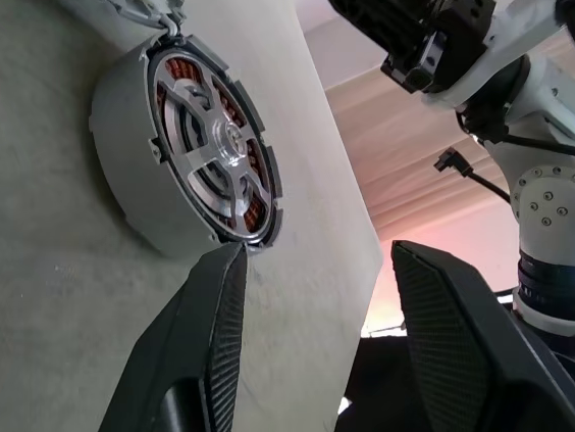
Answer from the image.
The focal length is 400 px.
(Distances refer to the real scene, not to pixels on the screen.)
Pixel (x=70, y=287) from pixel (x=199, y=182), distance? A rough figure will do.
6 cm.
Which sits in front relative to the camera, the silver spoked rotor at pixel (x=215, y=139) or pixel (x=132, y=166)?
Pixel (x=132, y=166).
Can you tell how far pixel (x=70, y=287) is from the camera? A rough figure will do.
12 cm.
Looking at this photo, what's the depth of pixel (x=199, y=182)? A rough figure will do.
15 cm.
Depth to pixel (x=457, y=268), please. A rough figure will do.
8 cm.
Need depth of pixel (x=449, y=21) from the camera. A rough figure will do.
20 cm.
